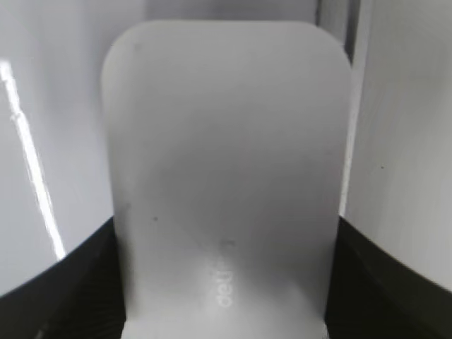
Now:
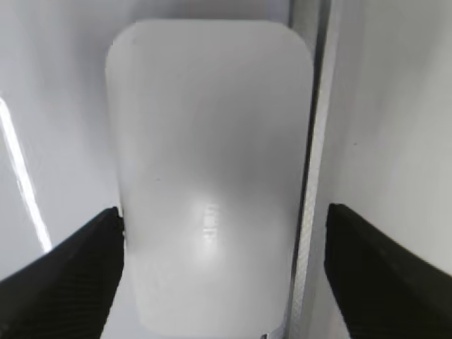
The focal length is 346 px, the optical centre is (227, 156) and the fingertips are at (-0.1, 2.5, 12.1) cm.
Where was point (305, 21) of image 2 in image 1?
[333, 15]
